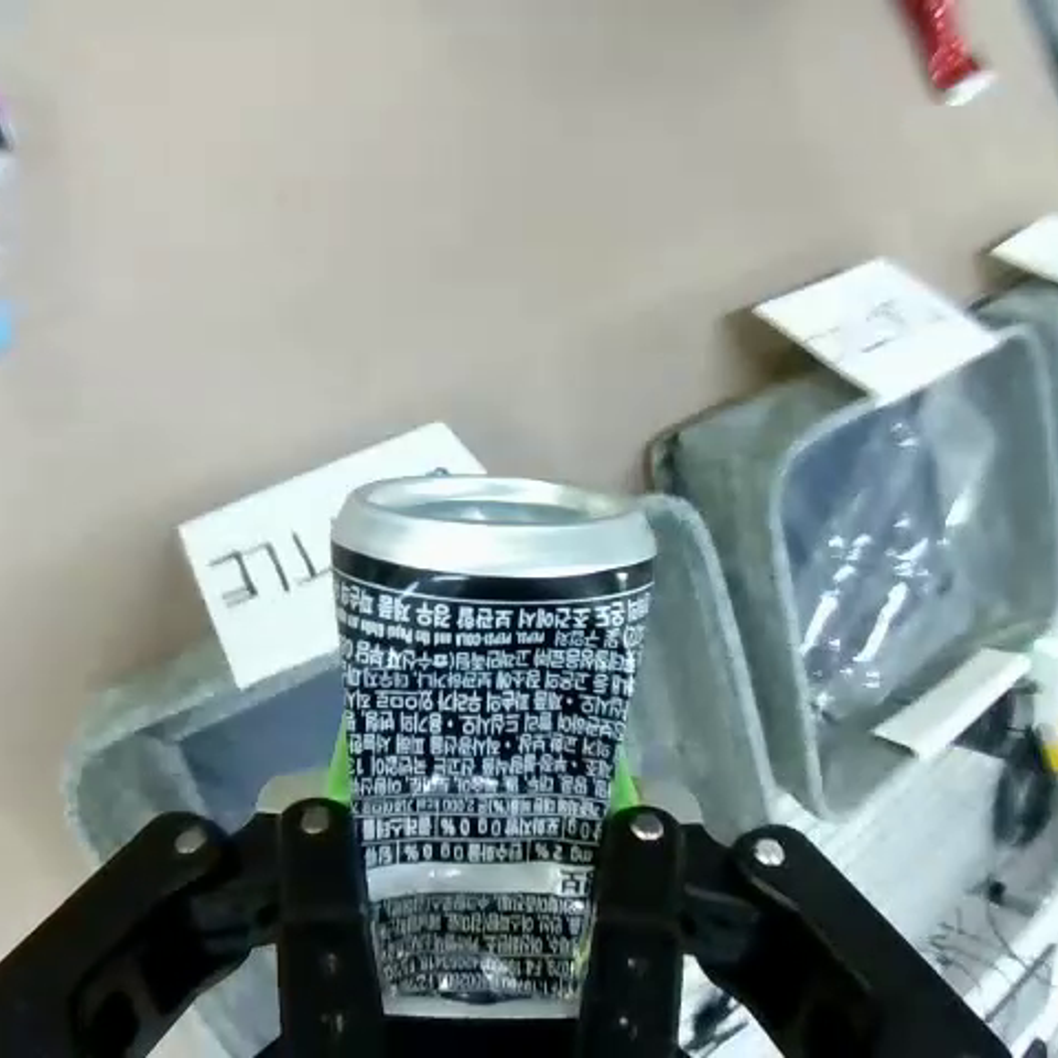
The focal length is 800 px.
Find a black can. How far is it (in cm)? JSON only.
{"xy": [494, 664], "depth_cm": 10.4}
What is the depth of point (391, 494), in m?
0.115
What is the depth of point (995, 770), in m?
0.779
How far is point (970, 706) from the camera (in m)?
0.412
